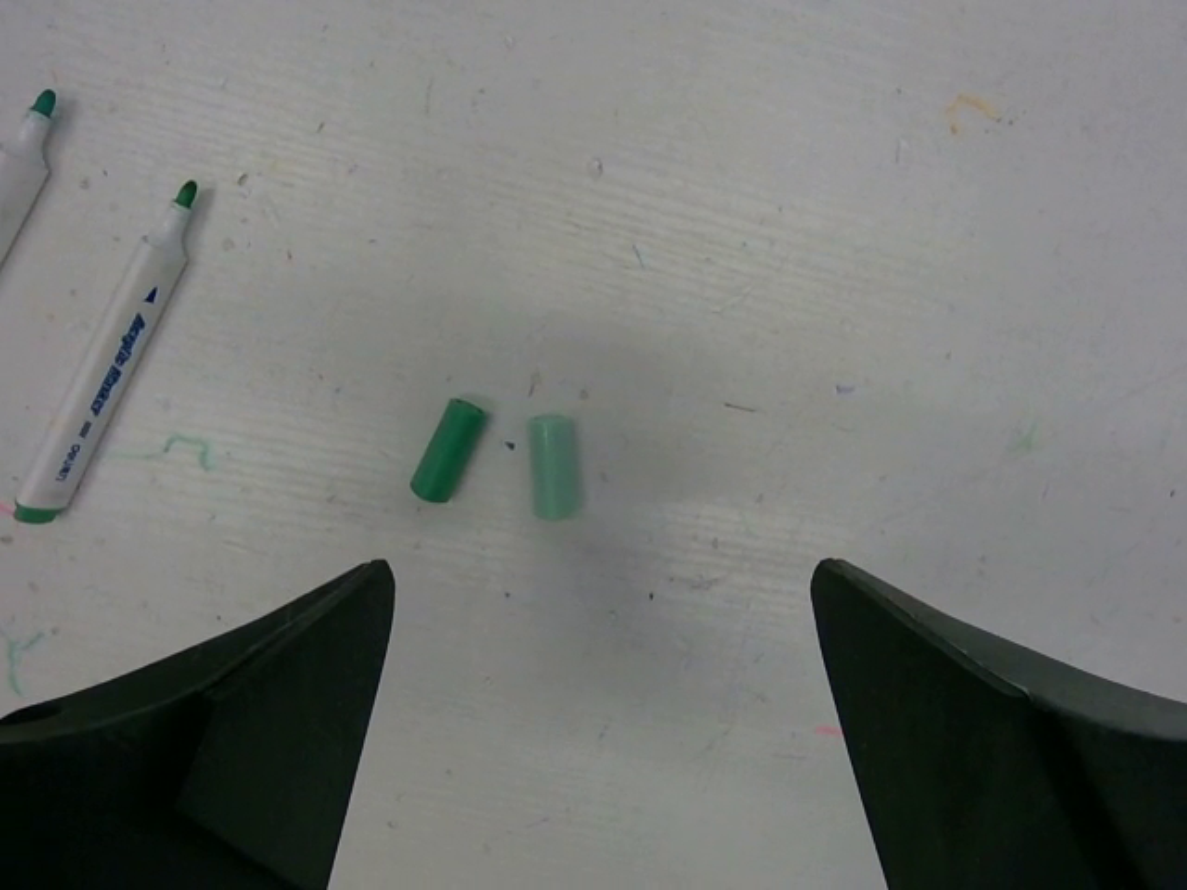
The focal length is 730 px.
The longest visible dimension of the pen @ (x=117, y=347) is 11.1 centimeters.
